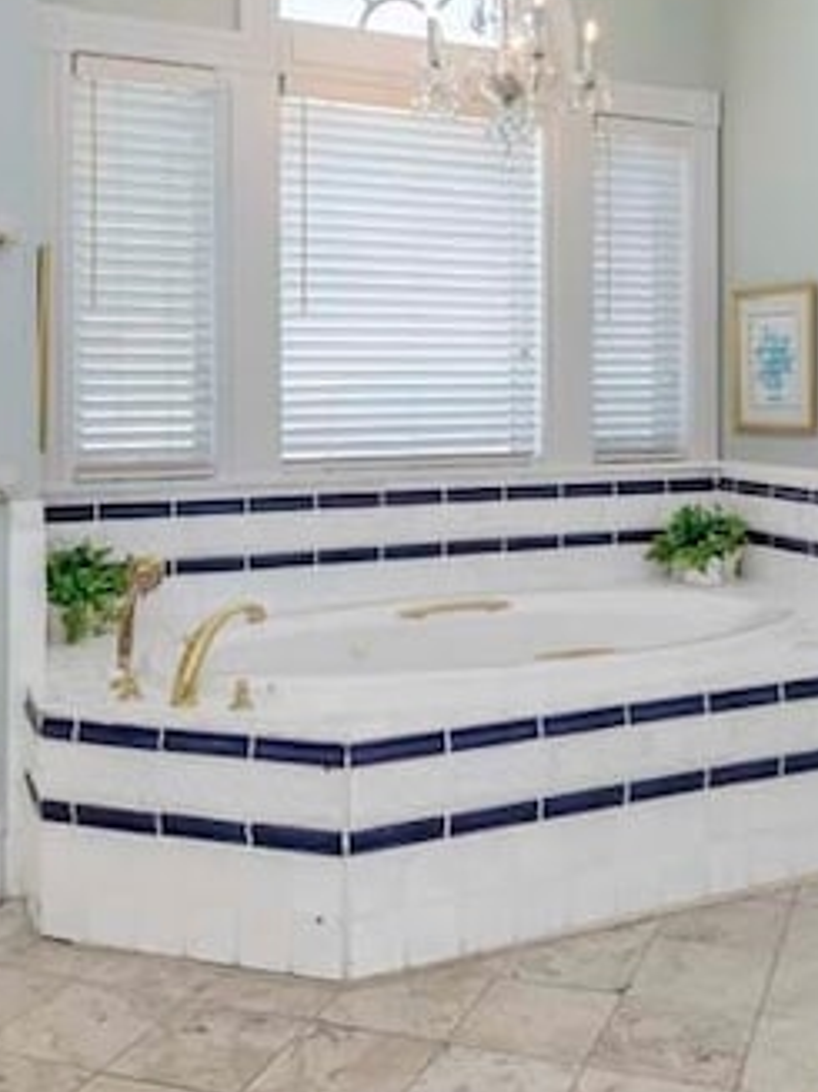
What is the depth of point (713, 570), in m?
4.043
